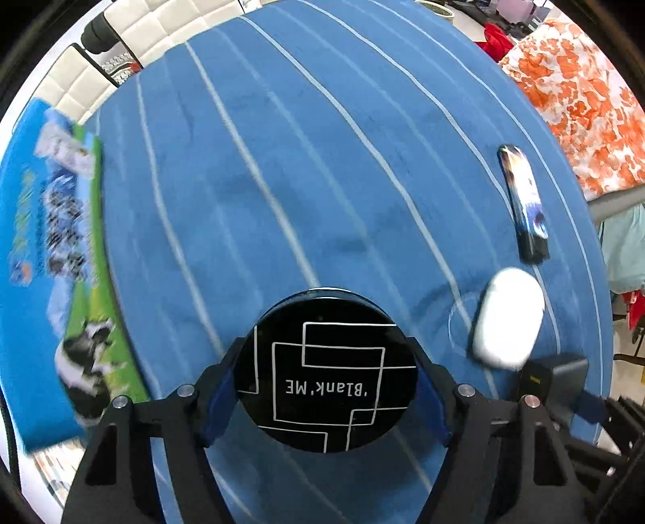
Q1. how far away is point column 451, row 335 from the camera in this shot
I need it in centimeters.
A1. about 12.8cm

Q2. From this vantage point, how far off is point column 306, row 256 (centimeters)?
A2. about 13.2cm

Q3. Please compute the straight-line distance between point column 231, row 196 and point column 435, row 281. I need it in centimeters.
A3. about 12.9cm

